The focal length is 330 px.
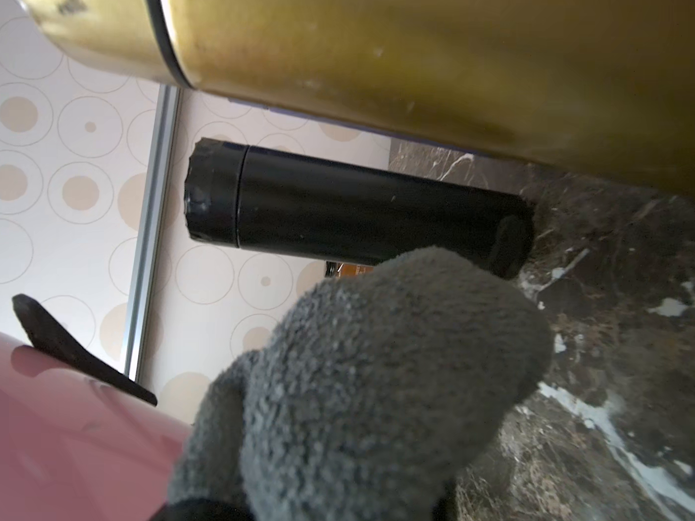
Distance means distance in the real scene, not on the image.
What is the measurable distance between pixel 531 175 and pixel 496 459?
19.1cm

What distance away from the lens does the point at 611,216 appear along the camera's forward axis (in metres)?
0.168

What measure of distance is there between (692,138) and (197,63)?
13.0 cm

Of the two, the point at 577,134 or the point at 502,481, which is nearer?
the point at 577,134

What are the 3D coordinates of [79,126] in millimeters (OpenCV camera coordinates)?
(-483, -225, 603)

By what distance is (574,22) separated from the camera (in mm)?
70

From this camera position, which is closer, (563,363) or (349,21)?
(349,21)

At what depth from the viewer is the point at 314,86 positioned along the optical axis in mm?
79

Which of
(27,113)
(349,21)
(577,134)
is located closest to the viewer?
(349,21)

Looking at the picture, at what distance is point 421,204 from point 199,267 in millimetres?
539

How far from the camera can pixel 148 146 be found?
62.1cm

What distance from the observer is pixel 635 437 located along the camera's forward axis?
147mm

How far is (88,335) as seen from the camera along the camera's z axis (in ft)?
1.996

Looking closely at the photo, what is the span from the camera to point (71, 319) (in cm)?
60.4

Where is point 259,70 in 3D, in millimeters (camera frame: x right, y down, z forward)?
(-20, -41, 76)

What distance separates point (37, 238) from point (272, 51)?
743 millimetres

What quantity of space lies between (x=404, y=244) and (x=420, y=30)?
0.151m

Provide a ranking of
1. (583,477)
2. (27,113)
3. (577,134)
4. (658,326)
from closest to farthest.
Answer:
(577,134) < (658,326) < (583,477) < (27,113)

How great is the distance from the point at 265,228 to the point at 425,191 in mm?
104

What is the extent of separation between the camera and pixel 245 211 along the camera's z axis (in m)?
0.195

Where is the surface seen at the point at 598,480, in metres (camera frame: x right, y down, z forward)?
(0.123, 0.100, 0.161)

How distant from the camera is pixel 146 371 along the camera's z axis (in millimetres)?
620

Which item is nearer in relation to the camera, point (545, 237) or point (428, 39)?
point (428, 39)
